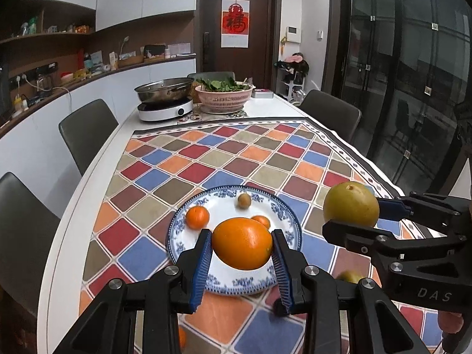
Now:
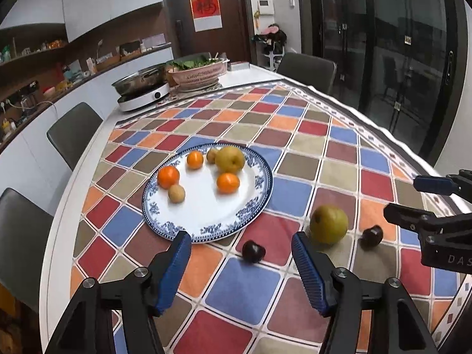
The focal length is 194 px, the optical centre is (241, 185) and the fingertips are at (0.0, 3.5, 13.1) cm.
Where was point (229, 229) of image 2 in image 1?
[261, 285]
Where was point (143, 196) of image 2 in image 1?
[168, 233]
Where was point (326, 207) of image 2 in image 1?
[351, 273]
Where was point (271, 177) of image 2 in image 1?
[300, 234]
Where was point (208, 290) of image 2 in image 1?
[238, 338]
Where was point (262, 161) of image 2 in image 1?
[291, 215]
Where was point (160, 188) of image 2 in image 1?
[188, 228]
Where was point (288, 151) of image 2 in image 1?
[315, 206]
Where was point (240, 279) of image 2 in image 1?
[268, 330]
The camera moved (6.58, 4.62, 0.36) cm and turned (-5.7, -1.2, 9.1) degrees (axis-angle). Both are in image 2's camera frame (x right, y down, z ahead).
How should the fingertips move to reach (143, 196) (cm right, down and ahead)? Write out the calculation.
In image 1: (168, 233)
Lens distortion: too large to triangulate
Estimated depth ~ 29.8 cm
Right of the camera ~ -16.6 cm
Down from the camera ~ 1.9 cm
From the fingertips = (right, down, depth) - fingertips = (-16.6, 1.9, 29.8) - (0.0, 3.5, 13.1) = (-16.6, -1.6, 16.7) cm
Would the fingertips close on that exact spot? no
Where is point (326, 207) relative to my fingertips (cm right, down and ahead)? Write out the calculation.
In image 1: (351, 273)
Lens distortion: too large to triangulate
Estimated depth ~ 21.0 cm
Right of the camera ~ 10.0 cm
Down from the camera ~ 2.6 cm
From the fingertips = (right, down, depth) - fingertips = (10.0, 2.6, 21.0) - (0.0, 3.5, 13.1) = (10.0, -0.9, 7.9) cm
Would the fingertips close on that exact spot? no
